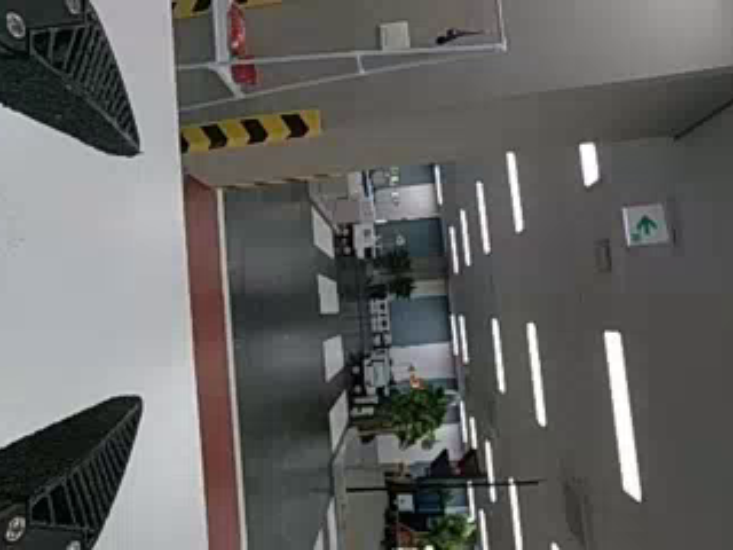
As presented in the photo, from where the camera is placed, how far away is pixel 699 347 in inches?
113.57

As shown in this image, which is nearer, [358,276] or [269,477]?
[269,477]

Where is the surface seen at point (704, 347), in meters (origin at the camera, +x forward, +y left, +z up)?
(2.854, -1.861, -0.400)

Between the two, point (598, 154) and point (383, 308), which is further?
point (383, 308)

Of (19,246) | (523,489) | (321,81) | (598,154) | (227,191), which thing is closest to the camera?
(19,246)

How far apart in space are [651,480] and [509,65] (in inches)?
121.37

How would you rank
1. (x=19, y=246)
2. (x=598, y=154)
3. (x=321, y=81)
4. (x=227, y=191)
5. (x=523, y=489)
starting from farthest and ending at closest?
(x=523, y=489), (x=598, y=154), (x=227, y=191), (x=321, y=81), (x=19, y=246)

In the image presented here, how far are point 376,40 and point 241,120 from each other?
69.9 centimetres

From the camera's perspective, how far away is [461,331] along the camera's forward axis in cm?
780.5

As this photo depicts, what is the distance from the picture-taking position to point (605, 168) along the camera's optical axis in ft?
12.593

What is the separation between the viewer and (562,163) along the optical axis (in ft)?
15.584

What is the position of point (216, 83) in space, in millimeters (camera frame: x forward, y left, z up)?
(2214, 685, 871)

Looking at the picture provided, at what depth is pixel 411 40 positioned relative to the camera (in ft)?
7.171

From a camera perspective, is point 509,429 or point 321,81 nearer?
point 321,81

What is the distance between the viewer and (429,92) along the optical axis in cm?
216.0

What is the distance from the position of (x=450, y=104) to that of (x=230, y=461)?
7.473 feet

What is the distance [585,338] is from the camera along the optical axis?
4604 mm

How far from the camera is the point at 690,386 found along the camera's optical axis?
3.006 metres

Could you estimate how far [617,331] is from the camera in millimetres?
3922

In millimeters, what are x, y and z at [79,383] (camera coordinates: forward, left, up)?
(387, 233, -88)

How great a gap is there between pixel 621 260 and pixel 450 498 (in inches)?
252.31

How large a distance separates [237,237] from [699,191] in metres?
2.774

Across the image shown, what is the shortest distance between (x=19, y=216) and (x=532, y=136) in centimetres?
264.8
